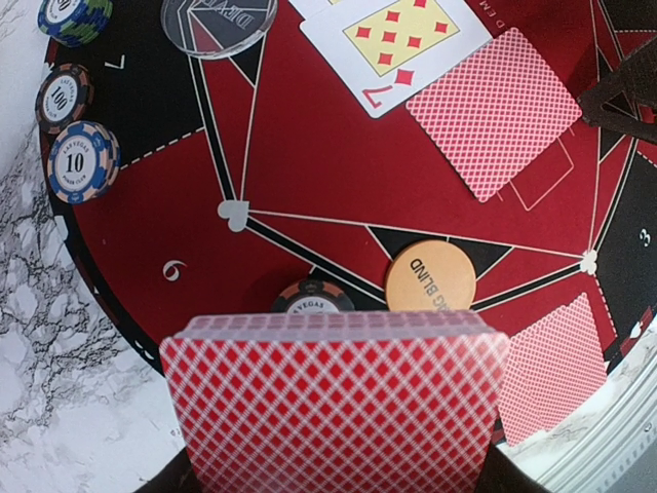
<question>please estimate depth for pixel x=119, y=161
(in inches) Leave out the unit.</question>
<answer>5.9</answer>
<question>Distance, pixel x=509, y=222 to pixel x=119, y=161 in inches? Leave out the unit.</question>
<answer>8.2</answer>
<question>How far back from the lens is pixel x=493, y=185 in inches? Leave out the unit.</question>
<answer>6.3</answer>
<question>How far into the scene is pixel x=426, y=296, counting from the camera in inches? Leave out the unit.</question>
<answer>6.6</answer>
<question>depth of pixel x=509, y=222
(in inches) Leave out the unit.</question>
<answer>6.7</answer>
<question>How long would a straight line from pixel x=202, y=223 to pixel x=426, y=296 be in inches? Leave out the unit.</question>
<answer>4.6</answer>
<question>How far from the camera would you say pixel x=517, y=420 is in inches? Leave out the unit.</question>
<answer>7.5</answer>
